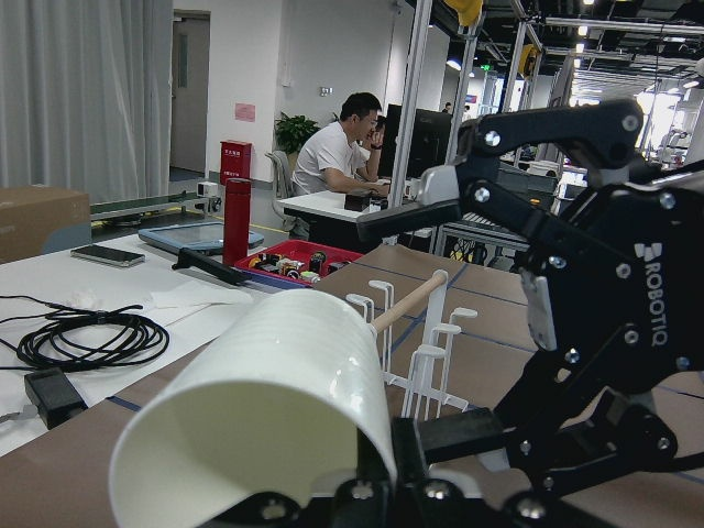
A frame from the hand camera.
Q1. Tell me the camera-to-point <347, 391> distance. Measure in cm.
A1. 12.9 cm.

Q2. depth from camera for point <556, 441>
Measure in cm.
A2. 21.5 cm.

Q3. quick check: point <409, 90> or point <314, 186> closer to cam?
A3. Point <409, 90>.

